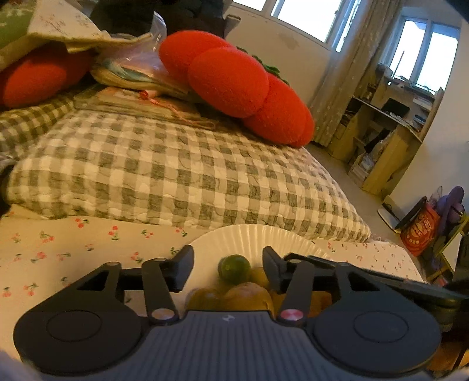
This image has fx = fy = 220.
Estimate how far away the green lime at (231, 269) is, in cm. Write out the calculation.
Real size ≈ 2.8 cm
Edges: (218, 269), (250, 269)
Size in pixels = 250 − 218 = 32 px
Distance = focal length × real size ÷ size in pixels = 220 × 2.8 ÷ 32 = 19.2 cm
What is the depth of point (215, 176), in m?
0.26
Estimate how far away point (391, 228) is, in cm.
126.7
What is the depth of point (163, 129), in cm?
28.6
